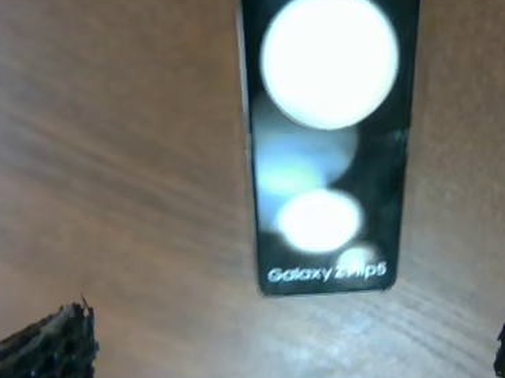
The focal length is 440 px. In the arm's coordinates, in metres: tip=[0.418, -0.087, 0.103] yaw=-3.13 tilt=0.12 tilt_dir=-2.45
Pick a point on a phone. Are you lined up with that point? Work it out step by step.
Phone: at (326, 128)
Spot straight below the gripper: (282, 168)
Error right in the picture ~ 0.018 m
Error up in the picture ~ 0.018 m
Picture right, in the arm's axes = (cos(yaw), sin(yaw)) = (cos(-3.13), sin(-3.13)) = (-1.000, -0.012)
Picture up, in the arm's axes = (-sin(yaw), cos(yaw)) = (0.012, -1.000)
Move = error right * picture right + error up * picture up = 0.018 * (-1.000, -0.012) + 0.018 * (0.012, -1.000) = (-0.018, -0.018) m
Target = tip + move = (0.418, -0.087) + (-0.018, -0.018) = (0.400, -0.105) m
Distance to move = sqrt((-0.018)**2 + (-0.018)**2) = 0.025 m
Lined up (within 0.02 m)? 0.025 >= 0.02, so no
